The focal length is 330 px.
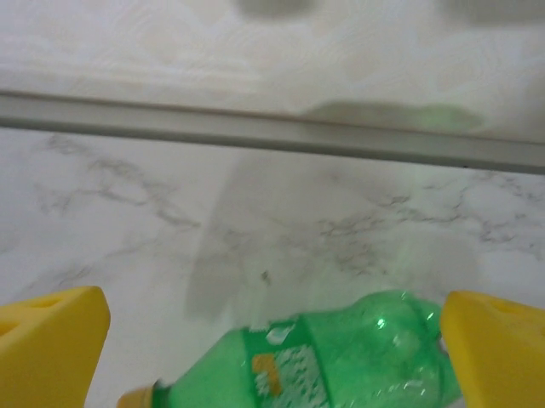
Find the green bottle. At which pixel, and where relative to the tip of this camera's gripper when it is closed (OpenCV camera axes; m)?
[358,352], offset (0.038, 0.037, 0.052)

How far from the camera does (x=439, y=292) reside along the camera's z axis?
0.22 m

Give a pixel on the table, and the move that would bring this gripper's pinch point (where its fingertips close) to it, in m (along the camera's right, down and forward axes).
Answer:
(129,195), offset (-0.097, -0.034, 0.129)

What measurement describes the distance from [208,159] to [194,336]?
0.12 metres

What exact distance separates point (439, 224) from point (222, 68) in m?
0.18

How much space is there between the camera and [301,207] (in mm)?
231

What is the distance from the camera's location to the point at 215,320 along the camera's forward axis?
20.1cm

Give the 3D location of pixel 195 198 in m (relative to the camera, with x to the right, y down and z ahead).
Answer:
(-0.052, -0.003, 0.228)

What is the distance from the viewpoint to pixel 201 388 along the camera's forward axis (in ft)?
0.48

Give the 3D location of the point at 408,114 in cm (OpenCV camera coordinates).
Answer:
(10.6, -6.8, 25.6)

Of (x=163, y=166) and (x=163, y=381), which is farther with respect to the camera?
(x=163, y=166)

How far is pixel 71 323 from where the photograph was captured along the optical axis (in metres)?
0.08

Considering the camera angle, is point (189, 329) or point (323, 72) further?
point (323, 72)

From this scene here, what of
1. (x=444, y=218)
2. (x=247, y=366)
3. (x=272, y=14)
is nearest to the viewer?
(x=247, y=366)

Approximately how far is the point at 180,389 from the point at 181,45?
0.19 meters

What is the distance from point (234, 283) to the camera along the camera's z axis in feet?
0.69

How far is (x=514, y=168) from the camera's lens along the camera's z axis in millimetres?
260

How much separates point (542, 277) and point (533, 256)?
0.01 meters

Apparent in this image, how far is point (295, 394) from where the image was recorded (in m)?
0.14
